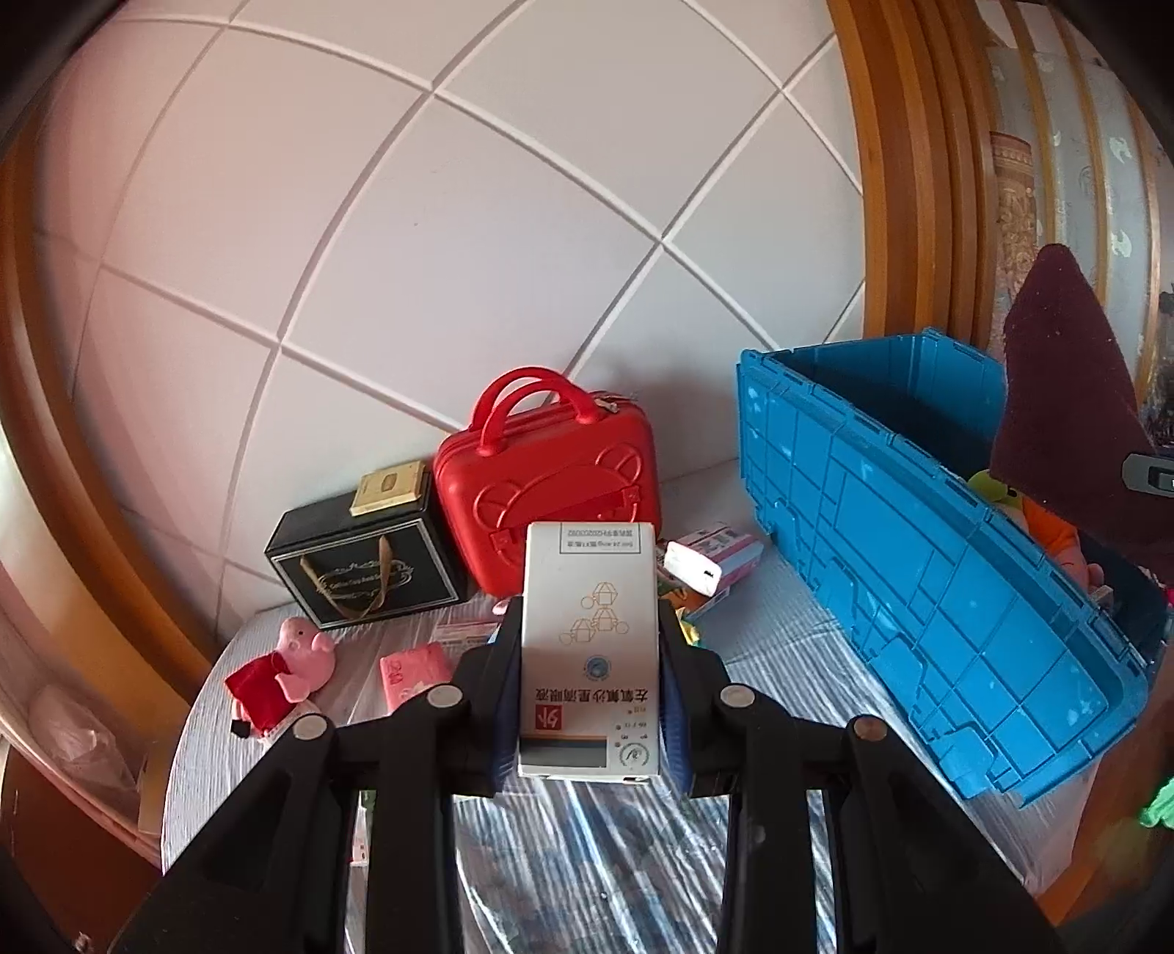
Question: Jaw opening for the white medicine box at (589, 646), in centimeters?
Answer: 3.0

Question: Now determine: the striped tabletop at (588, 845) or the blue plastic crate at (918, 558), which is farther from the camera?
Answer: striped tabletop

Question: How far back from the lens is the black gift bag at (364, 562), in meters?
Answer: 0.576

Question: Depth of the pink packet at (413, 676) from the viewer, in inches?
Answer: 19.5

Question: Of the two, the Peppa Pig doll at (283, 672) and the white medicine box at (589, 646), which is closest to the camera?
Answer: white medicine box

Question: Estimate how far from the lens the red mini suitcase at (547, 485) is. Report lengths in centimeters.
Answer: 56.4

